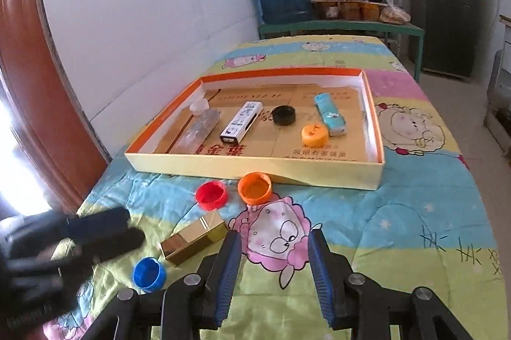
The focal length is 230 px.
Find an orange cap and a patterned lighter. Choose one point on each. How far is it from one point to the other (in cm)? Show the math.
Orange cap: pixel (315, 134), depth ≈ 24.5 cm
Patterned lighter: pixel (333, 119), depth ≈ 26.0 cm
Offset in the image plane ≈ 3.4 cm
Depth offset = 26.0 - 24.5 = 1.5 cm
Straight-line distance = sqrt(offset in the image plane^2 + depth offset^2) = sqrt(3.4^2 + 1.5^2) = 3.7 cm
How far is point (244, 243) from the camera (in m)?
0.181
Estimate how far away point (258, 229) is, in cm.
18.8
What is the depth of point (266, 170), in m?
0.210
